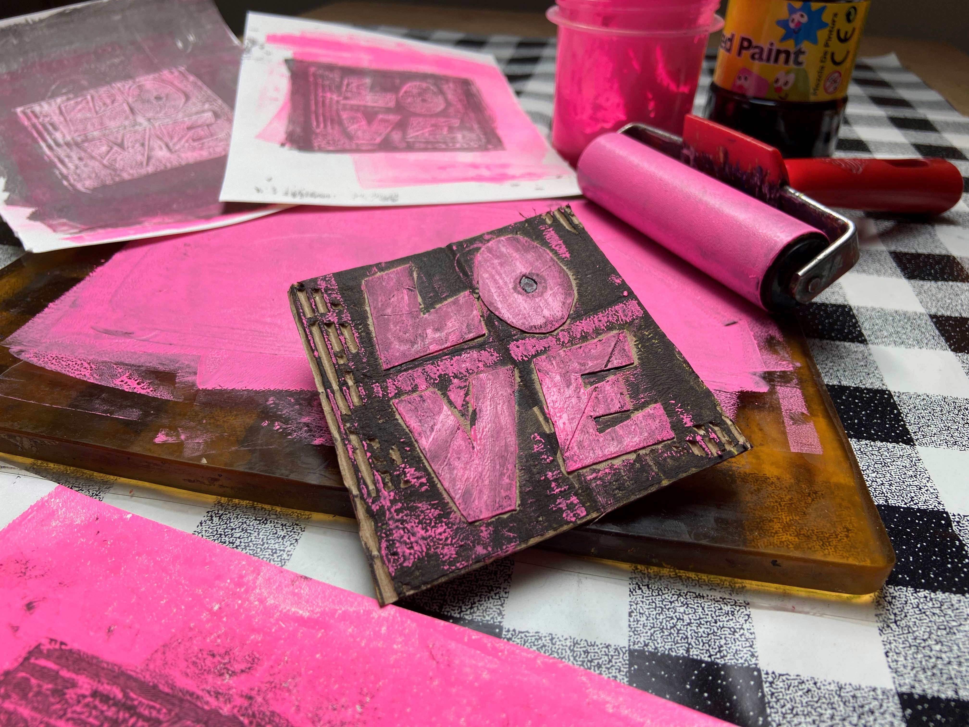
Question: Length of the pink inked roller at (720, 215)? In inches, please.
Answer: 3.9 in

Question: How wide must the gripper open to fit around the letter o cut from cardboard at (523, 284)? In inches, please.
Answer: 1.3 in

Question: Determine whether the pink inked roller at (720, 215) or the letter o cut from cardboard at (523, 284) is closer to the camera.
Answer: The letter o cut from cardboard

Question: How far is it from the letter o cut from cardboard at (523, 284) over to the pink inked roller at (720, 215)? In inches, please.
Answer: 3.4 in

